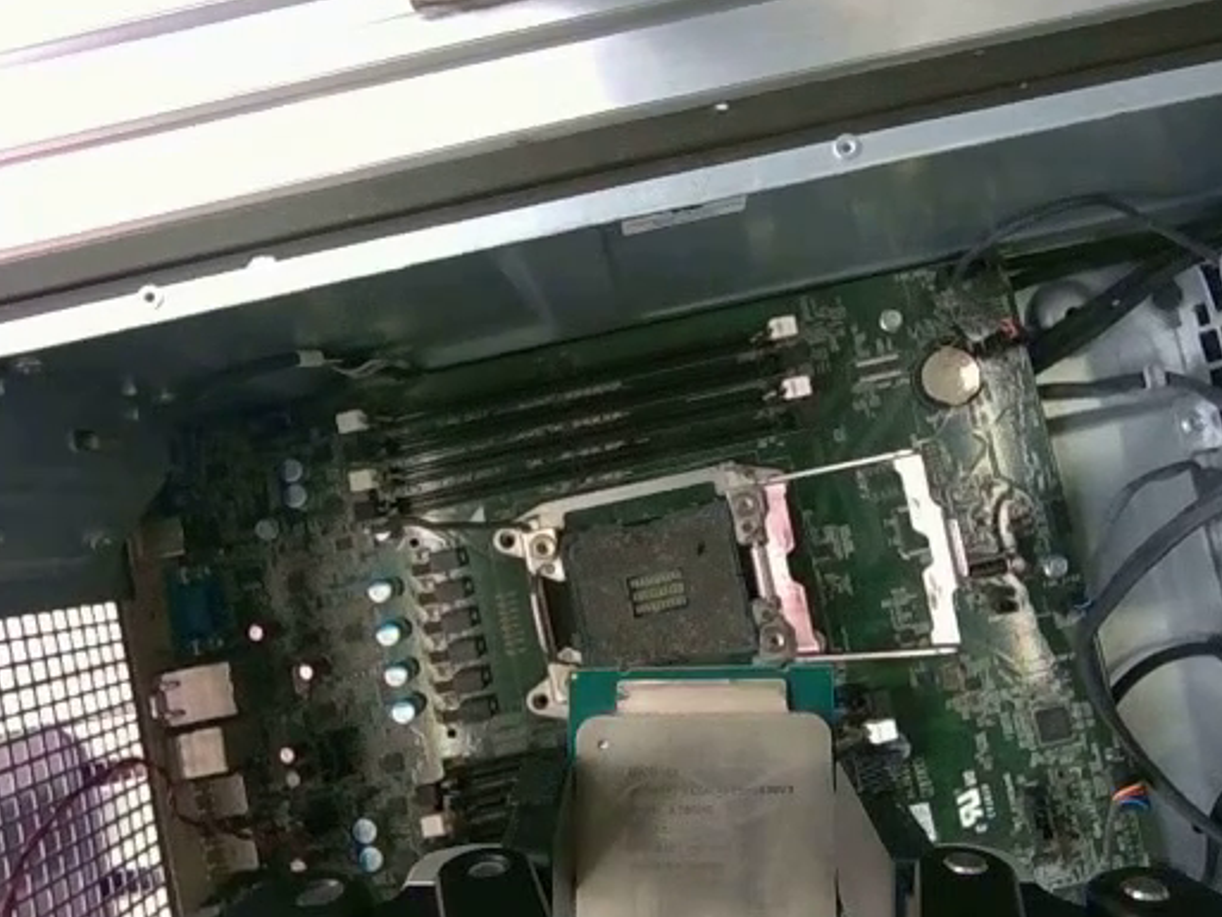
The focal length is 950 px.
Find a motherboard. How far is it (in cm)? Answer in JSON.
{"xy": [808, 477], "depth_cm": 32.5}
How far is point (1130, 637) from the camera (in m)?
0.332
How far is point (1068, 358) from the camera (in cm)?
34.3
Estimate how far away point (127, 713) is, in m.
0.283
